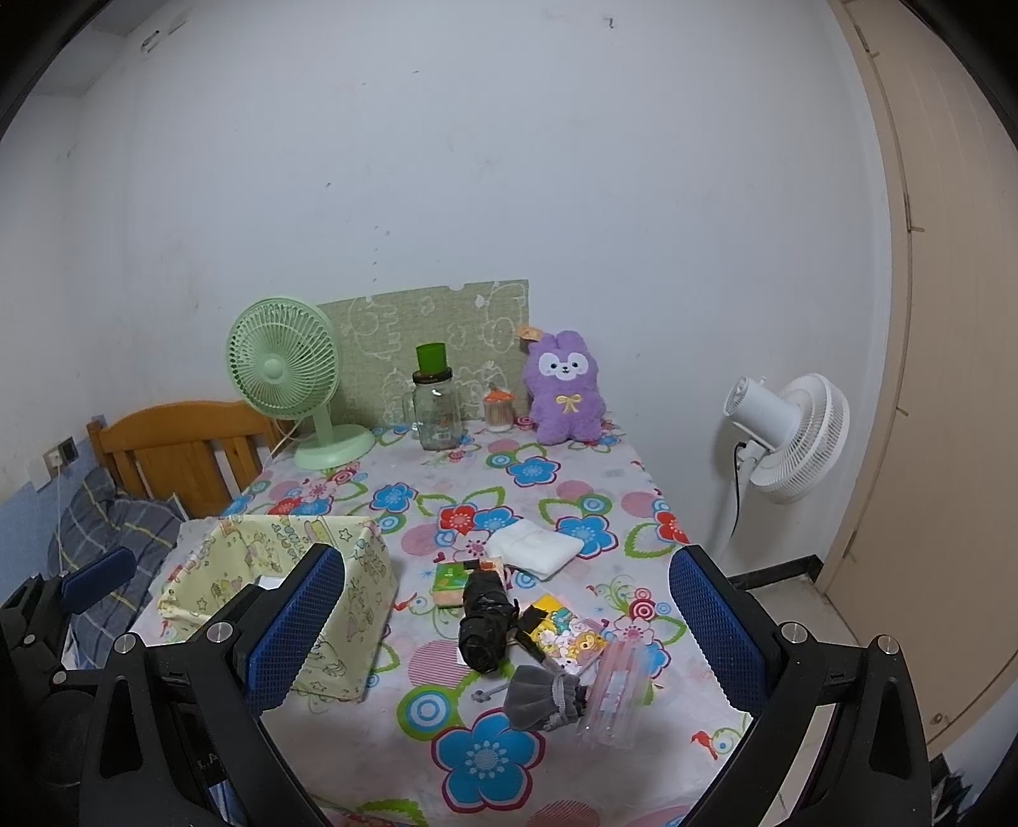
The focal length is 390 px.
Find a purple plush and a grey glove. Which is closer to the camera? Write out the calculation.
Purple plush: at (560, 371), depth ≈ 69.0 cm
Grey glove: at (546, 701), depth ≈ 23.5 cm
Comparison: 23.5 < 69.0
Closer: grey glove
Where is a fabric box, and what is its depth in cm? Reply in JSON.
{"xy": [242, 549], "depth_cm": 36.5}
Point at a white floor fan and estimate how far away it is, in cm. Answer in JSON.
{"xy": [796, 429], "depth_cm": 62.2}
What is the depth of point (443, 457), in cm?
67.8
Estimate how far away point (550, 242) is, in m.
0.684
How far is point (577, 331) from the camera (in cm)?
75.8
